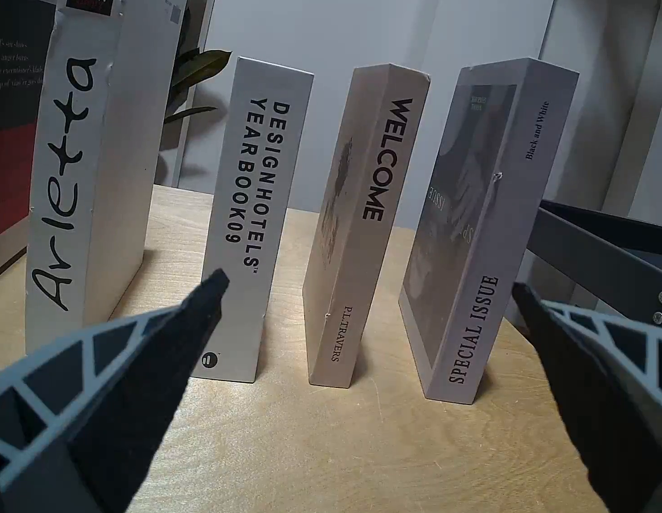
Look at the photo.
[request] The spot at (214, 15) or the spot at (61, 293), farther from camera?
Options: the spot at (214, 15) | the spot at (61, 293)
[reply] the spot at (214, 15)
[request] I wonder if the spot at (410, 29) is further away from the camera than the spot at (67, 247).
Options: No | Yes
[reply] Yes
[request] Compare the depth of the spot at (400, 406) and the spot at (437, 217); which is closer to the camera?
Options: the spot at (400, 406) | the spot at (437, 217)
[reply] the spot at (400, 406)
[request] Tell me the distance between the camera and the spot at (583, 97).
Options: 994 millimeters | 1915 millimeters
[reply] 1915 millimeters
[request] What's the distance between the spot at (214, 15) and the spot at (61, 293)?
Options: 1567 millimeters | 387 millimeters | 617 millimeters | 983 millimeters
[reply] 1567 millimeters
